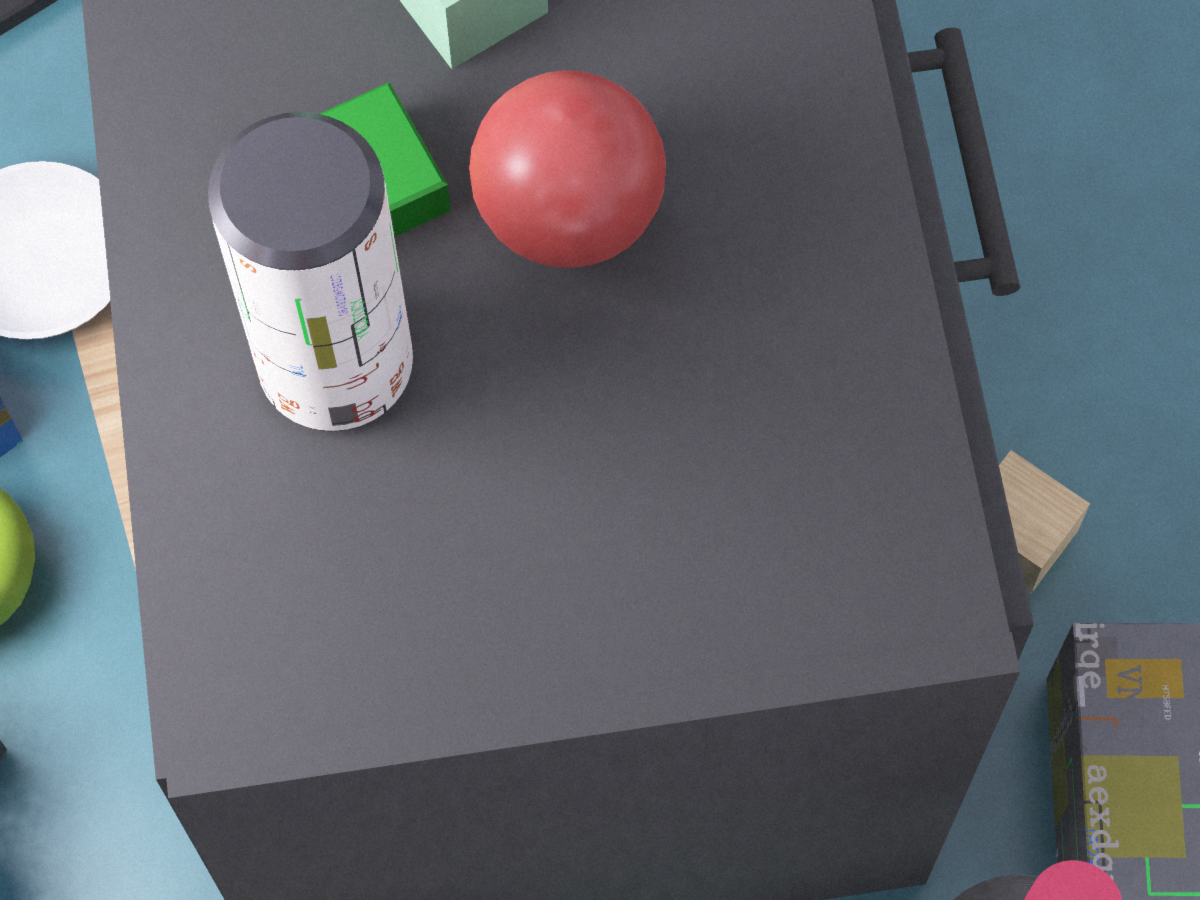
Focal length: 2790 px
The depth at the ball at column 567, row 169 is 91.6 cm.
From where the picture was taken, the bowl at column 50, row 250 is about 130.4 cm away.
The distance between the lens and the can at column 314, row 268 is 83.0 cm.
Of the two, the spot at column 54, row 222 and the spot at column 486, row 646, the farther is the spot at column 54, row 222.
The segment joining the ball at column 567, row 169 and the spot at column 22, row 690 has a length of 44.3 cm.
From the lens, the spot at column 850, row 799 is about 103.8 cm away.
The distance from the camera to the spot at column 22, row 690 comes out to 122.9 cm.
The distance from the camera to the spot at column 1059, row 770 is 119.1 cm.
